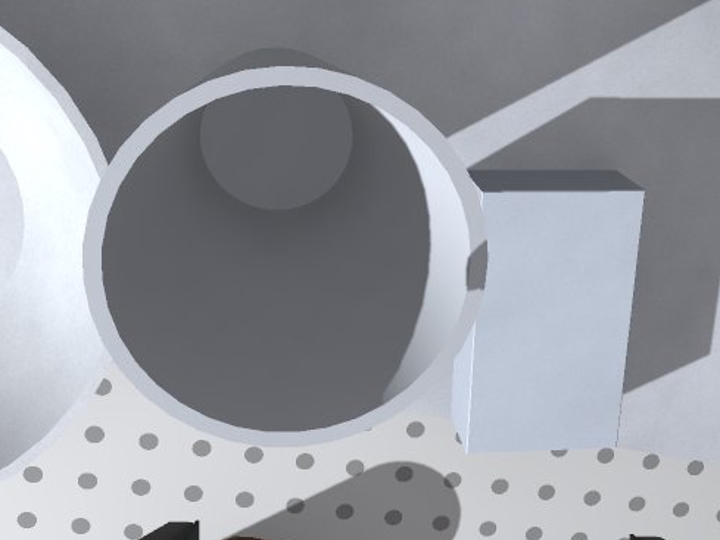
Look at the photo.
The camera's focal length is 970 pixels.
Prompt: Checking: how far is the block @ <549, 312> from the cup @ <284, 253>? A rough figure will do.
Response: Roughly 0.08 m.

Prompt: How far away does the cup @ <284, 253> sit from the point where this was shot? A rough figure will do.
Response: Roughly 0.24 m.

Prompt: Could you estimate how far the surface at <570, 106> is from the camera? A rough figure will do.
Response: Roughly 0.27 m.

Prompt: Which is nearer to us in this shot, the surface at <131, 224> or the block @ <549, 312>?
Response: The surface at <131, 224>.

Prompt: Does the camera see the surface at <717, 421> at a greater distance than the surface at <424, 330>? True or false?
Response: True.

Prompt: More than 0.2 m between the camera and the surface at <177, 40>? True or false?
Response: True.

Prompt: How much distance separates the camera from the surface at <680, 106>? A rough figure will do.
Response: Roughly 0.27 m.

